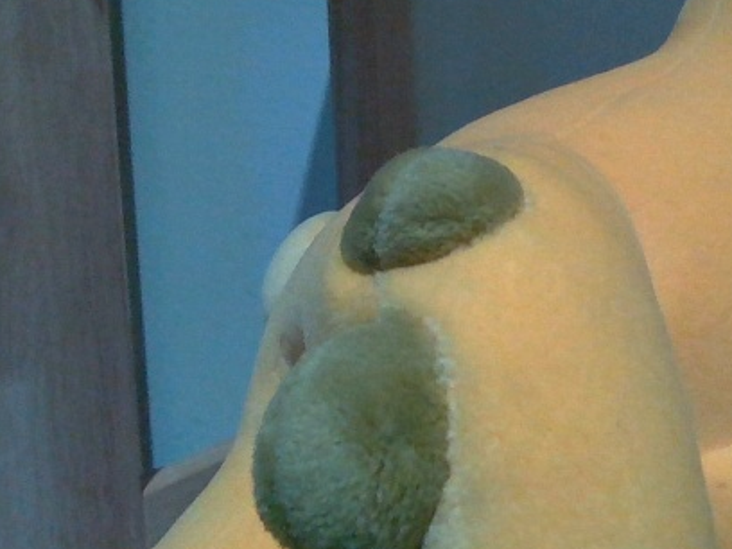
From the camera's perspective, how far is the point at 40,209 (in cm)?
26.3

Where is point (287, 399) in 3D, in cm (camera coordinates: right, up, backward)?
(-0.7, -1.1, -6.4)

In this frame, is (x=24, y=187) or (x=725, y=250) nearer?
(x=725, y=250)

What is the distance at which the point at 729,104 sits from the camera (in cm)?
13.1

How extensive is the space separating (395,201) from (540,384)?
0.077 ft

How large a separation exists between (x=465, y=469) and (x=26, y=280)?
23.3 centimetres

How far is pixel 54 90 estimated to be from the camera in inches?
10.50

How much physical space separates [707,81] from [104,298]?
226 mm

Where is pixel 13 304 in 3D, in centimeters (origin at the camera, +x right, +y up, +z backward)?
(-11.9, -1.0, -25.6)

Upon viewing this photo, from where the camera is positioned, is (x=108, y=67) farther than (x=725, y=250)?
Yes

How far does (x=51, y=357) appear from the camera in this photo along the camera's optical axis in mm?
266

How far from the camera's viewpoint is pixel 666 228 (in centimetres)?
11.1

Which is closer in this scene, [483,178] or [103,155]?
[483,178]

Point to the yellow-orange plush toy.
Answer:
(623, 296)

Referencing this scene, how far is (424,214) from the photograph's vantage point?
0.072 meters

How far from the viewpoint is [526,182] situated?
0.261ft

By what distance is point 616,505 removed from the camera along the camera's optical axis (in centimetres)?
6.2

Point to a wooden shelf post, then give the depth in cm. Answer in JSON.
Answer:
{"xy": [22, 243], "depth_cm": 25.9}
